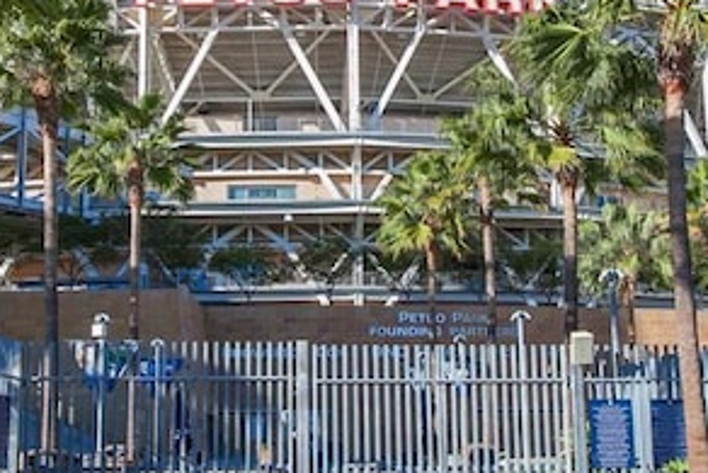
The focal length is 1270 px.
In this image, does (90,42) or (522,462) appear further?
(90,42)

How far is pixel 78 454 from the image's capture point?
1965cm

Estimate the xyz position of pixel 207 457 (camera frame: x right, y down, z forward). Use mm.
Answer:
(-2243, 3352, 19716)

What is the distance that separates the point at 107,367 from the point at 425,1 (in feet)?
143

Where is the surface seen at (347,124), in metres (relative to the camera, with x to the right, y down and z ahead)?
(-0.32, -5.77, 65.44)

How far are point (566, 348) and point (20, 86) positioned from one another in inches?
538

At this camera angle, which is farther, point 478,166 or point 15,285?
point 15,285

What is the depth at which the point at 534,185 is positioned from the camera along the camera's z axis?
39280mm

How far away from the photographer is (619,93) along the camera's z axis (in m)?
19.2

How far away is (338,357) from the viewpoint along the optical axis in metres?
19.9

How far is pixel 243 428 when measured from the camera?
19625 millimetres

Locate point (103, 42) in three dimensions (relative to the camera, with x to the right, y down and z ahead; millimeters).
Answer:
(-5614, -4332, 28094)

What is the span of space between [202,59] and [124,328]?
26475mm

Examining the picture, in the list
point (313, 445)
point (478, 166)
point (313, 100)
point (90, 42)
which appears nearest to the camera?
point (313, 445)

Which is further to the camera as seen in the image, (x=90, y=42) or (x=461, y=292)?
(x=461, y=292)

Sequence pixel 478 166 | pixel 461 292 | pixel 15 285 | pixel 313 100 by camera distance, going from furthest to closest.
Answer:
pixel 313 100 → pixel 461 292 → pixel 15 285 → pixel 478 166

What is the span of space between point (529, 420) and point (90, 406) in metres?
7.03

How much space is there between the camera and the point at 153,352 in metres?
20.6

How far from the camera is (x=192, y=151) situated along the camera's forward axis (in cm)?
4068

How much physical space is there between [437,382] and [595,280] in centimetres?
3413

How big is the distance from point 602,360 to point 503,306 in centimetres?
3666

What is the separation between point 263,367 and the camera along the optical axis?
65.7ft

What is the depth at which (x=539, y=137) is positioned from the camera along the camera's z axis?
32758mm
